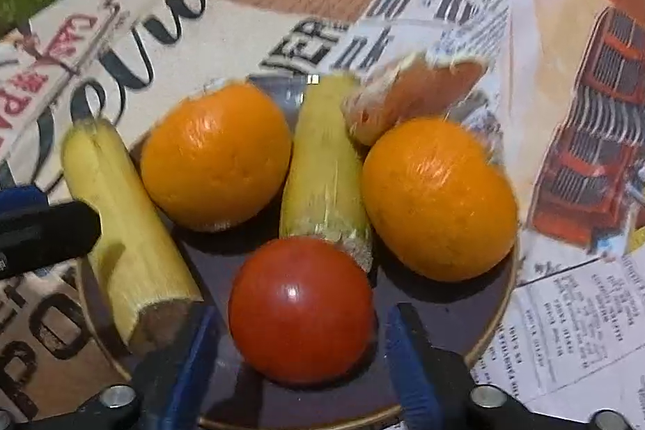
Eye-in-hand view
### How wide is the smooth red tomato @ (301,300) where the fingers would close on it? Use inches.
1.8

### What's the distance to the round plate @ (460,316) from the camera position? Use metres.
0.149

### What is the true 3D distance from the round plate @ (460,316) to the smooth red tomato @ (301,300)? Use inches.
2.6

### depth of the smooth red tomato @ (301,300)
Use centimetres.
12.3

